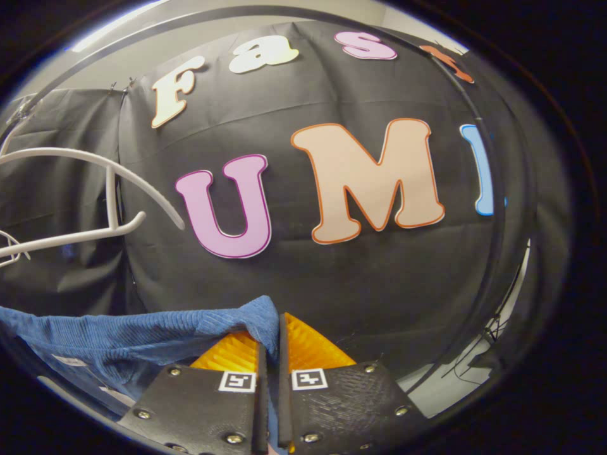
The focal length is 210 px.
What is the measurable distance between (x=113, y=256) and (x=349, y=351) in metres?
0.93

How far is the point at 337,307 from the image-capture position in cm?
52.0

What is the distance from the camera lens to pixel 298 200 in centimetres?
48.5

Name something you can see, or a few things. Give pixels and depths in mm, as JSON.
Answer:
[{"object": "garment", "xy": [129, 328], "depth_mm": 78}]

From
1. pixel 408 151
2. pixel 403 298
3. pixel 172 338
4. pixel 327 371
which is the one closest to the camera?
pixel 327 371

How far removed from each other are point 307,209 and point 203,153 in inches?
13.82

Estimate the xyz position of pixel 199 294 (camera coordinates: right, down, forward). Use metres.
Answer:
(-0.329, 0.247, 0.555)

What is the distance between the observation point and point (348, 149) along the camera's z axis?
42.9 cm

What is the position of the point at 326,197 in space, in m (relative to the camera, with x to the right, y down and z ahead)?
(0.056, -0.080, 0.472)

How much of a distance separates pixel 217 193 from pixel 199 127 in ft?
0.84

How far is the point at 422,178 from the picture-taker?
0.43 m

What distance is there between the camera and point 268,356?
84 millimetres

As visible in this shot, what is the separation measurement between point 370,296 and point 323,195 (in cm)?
33.0

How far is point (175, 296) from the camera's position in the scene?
0.57 metres

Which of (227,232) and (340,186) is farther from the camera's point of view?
(227,232)

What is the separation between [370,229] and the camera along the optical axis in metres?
0.48

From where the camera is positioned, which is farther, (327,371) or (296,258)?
(296,258)

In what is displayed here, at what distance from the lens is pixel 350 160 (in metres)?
0.44
